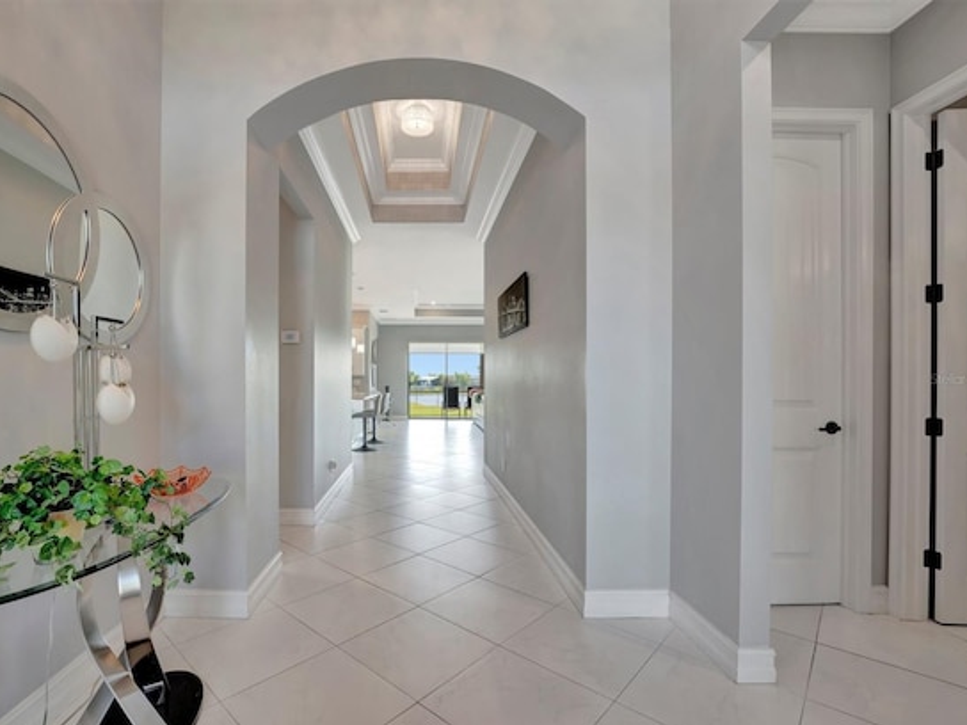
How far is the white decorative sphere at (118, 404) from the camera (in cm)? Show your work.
Opposite edges: (114, 383), (114, 425)
Physical size ~ 12.1 cm
Apparent size = 425 - 383 = 42 px
Focal length ~ 430 px
Distance from the camera = focal length * physical size / apparent size = 430 * 12.1 / 42 = 123.9 cm
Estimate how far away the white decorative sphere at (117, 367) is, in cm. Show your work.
Opposite edges: (97, 369), (131, 369)
Physical size ~ 10.4 cm
Apparent size = 131 - 97 = 34 px
Distance from the camera = focal length * physical size / apparent size = 430 * 10.4 / 34 = 131.5 cm
